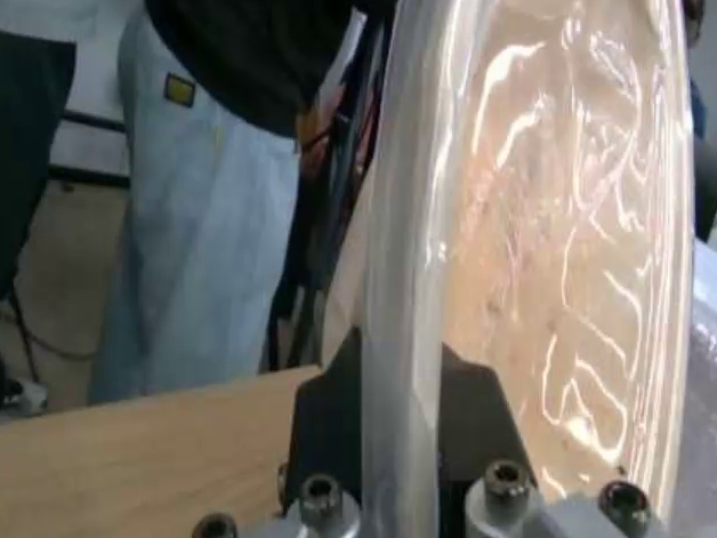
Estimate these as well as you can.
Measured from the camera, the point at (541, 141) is 18.1 cm away.
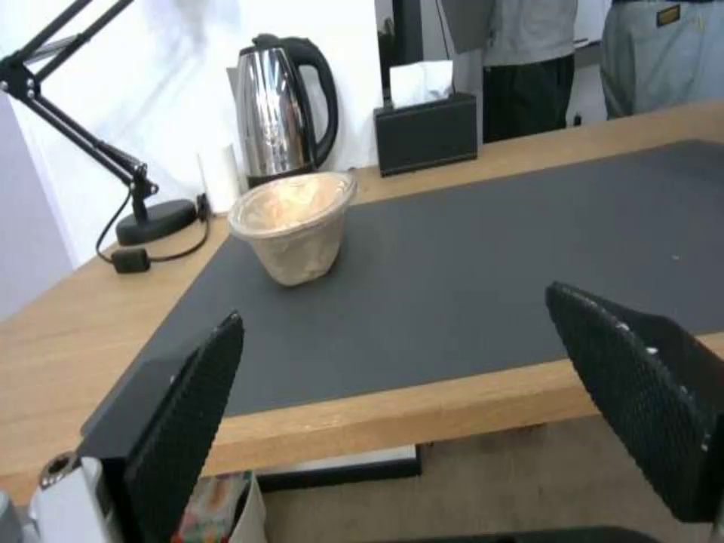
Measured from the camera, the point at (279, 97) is 67.0 cm away.
